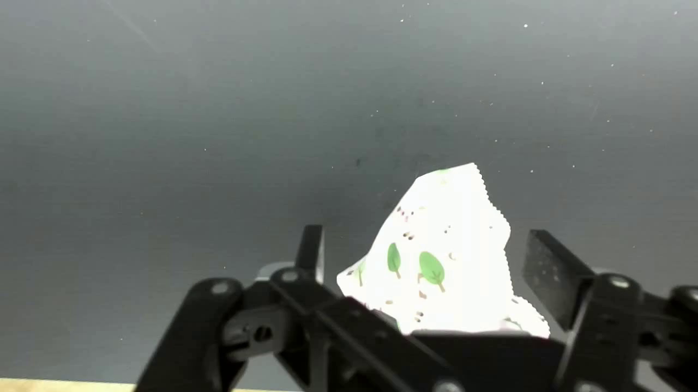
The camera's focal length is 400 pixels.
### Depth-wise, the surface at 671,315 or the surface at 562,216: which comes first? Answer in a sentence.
The surface at 671,315 sits closer.

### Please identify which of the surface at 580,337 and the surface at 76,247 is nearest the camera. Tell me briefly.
Closer: the surface at 580,337

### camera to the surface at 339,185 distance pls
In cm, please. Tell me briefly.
Close to 45.1cm.

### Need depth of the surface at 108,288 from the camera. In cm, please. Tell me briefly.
Estimated at 49.7cm.

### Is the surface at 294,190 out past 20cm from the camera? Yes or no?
yes

